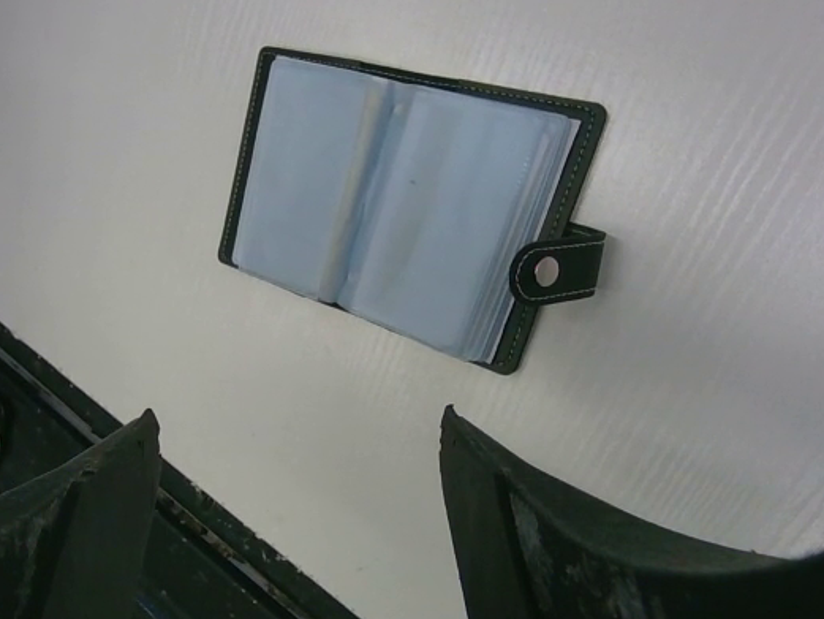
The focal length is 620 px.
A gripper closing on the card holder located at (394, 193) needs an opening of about 10.2 cm.
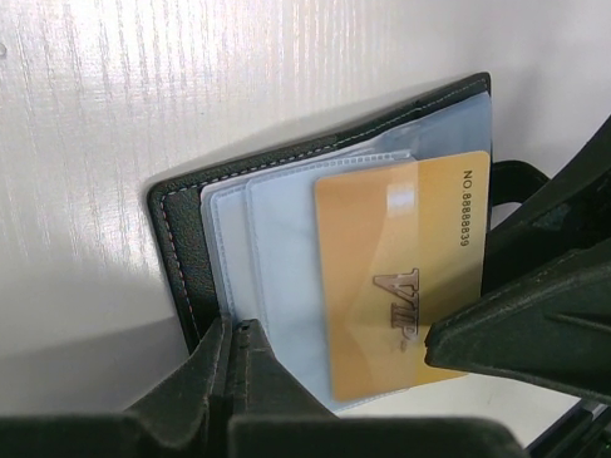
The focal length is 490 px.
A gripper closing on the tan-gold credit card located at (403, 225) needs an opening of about 5.2 cm.
